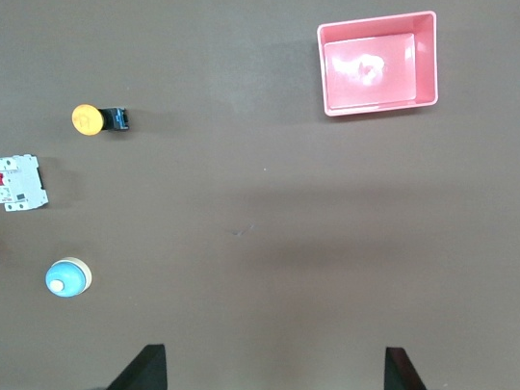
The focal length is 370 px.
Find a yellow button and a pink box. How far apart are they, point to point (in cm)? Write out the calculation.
Yellow button: at (88, 120), depth ≈ 47.9 cm
Pink box: at (379, 60), depth ≈ 52.1 cm
Difference across the image ≈ 39.8 cm
Depth difference = 52.1 - 47.9 = 4.2 cm
Straight-line distance = √(difference across the image² + depth difference²) = √(39.8² + 4.2²) = 40.0 cm
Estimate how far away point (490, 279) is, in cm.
60.7
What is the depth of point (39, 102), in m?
0.55
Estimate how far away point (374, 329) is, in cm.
63.5
